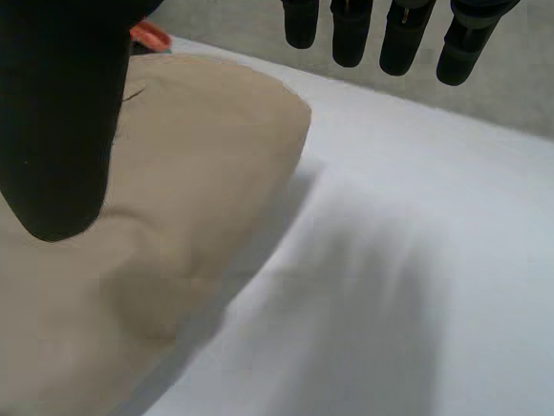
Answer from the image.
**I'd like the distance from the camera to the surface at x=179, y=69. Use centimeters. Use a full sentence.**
In this image, the depth of the surface at x=179, y=69 is roughly 26.1 cm.

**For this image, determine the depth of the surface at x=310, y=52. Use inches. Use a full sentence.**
The distance between the lens and the surface at x=310, y=52 is 26.5 in.

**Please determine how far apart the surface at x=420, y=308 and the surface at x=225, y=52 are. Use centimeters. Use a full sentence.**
The estimated distance from the surface at x=225, y=52 to the surface at x=420, y=308 is 66.3 cm.

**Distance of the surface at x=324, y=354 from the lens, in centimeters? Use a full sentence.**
The z-distance from the camera to the surface at x=324, y=354 is 18.2 cm.

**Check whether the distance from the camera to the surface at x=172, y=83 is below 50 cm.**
yes

